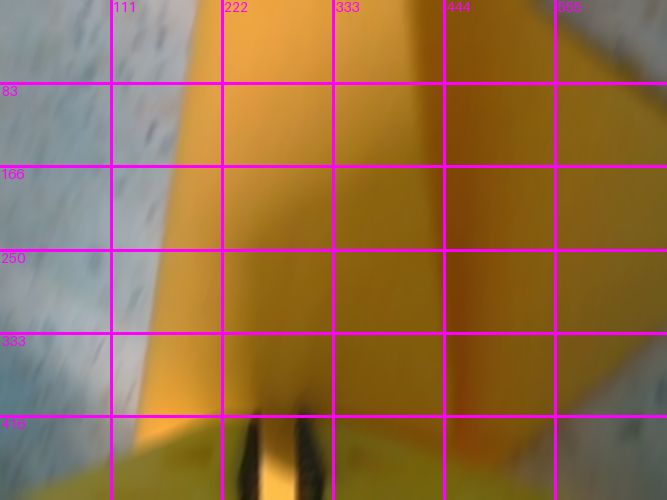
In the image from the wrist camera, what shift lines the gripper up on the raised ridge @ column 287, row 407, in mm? Right by 1 mm; up by 6 mm
